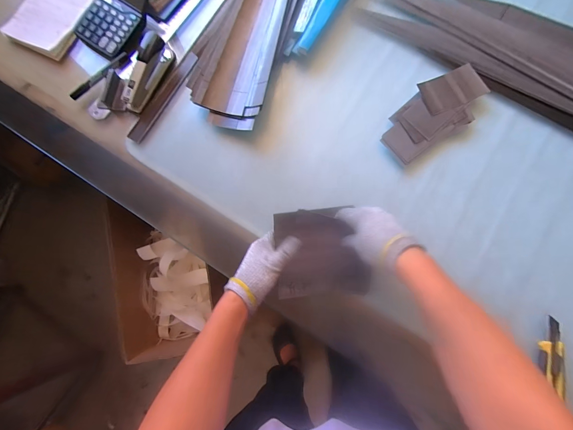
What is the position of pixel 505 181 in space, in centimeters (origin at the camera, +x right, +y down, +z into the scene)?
(41.4, -6.3, 51.5)

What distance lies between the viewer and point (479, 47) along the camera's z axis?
0.564 metres

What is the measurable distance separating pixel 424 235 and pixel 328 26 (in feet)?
1.559

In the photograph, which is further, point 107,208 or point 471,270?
point 107,208

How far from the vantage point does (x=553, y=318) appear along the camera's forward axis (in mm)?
451

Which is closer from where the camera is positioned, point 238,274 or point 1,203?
point 238,274

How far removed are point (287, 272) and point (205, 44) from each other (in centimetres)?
50.2

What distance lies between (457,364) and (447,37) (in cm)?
63.1

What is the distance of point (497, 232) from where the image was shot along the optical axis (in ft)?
1.617

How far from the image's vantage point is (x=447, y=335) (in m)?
0.295

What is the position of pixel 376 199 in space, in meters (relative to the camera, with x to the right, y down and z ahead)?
(0.167, -0.029, 0.507)

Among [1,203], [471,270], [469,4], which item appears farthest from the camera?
[1,203]

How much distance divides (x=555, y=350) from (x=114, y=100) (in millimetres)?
912

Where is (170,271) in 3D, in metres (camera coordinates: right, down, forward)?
(-0.388, 0.188, 0.910)

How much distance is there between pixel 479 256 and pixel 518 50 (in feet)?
1.455

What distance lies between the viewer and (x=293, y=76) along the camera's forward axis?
22.69 inches

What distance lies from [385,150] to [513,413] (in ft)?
1.332

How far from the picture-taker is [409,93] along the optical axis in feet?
1.788

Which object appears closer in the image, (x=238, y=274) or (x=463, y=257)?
(x=238, y=274)

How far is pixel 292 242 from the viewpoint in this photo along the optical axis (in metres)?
0.402

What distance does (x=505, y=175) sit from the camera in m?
0.517

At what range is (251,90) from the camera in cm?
52.9

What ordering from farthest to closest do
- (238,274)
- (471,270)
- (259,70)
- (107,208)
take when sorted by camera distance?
1. (107,208)
2. (259,70)
3. (471,270)
4. (238,274)
